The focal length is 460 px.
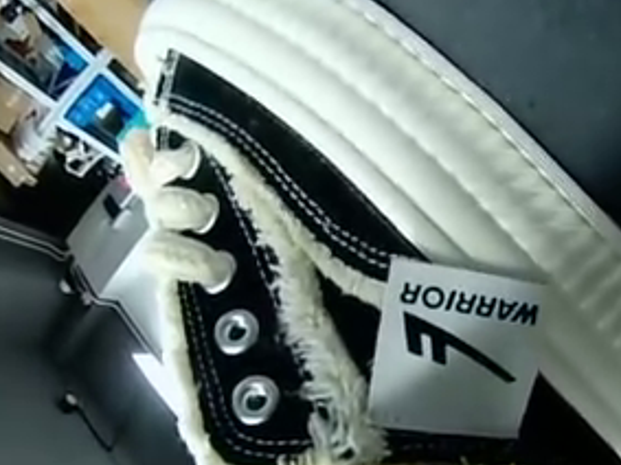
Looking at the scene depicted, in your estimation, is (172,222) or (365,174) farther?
(172,222)

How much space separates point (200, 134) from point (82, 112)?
2.654 m

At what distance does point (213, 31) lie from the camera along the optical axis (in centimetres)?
11.4

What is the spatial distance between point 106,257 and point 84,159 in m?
0.765

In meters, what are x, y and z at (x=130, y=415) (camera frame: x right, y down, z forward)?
(-1.328, 1.217, 2.896)

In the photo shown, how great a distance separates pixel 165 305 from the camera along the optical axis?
12.3cm

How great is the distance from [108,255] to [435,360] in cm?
340.3

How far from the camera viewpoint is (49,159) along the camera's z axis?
2622 millimetres

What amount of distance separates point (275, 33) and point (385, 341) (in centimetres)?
7.6

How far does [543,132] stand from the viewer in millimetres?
83

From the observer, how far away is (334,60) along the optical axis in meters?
0.098

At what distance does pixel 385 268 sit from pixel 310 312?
2.2 centimetres

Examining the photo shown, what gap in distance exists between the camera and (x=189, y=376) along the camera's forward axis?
11.2cm

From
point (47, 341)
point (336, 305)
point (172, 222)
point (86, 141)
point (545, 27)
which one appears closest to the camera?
point (545, 27)

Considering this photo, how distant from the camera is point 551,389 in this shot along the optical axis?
0.083 metres

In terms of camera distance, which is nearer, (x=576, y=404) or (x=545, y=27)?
(x=545, y=27)

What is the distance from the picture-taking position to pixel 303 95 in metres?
0.101

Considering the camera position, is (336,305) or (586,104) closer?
(586,104)

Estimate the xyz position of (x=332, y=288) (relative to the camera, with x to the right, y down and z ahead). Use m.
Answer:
(0.005, 0.013, 0.108)

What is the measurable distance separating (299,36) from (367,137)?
31 millimetres

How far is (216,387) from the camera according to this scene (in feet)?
0.363

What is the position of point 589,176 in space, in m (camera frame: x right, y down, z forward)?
(0.055, -0.012, 0.080)

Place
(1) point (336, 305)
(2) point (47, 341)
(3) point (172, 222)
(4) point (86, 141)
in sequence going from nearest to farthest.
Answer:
(1) point (336, 305) → (3) point (172, 222) → (4) point (86, 141) → (2) point (47, 341)
